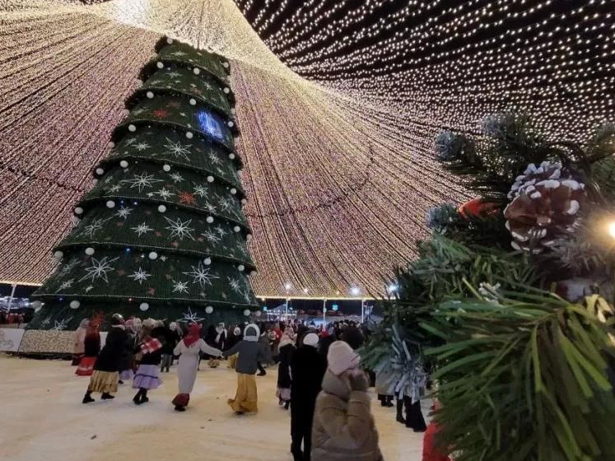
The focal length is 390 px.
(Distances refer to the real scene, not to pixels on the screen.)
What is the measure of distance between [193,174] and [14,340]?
18.1 feet

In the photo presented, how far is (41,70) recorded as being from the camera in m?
9.05

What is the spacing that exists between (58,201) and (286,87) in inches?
399

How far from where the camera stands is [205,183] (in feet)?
32.7

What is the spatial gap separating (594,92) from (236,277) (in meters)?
7.98

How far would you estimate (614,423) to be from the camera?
0.35 m

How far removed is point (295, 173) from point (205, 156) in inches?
163

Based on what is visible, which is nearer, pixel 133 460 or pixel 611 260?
pixel 611 260

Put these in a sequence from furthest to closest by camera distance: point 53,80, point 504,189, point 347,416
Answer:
point 53,80 → point 347,416 → point 504,189

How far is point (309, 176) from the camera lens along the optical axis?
13571 millimetres

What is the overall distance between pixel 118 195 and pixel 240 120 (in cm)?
600

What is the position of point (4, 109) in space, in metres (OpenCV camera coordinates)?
(-7.61, -3.04, 10.03)

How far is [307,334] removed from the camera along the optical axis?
405 centimetres

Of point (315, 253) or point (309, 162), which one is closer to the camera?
point (309, 162)

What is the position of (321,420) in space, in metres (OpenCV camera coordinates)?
(0.09, 1.13, 2.32)

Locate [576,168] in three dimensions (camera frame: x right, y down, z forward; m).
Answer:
(0.53, -0.12, 0.74)

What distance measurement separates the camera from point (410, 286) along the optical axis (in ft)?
2.56

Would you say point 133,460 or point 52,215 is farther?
point 52,215

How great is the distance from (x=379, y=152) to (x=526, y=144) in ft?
28.5

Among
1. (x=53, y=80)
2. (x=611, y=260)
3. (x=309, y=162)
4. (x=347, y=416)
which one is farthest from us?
(x=309, y=162)

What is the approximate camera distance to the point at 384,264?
128 centimetres

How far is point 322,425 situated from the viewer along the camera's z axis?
7.63 feet

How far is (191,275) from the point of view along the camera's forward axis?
8.93m
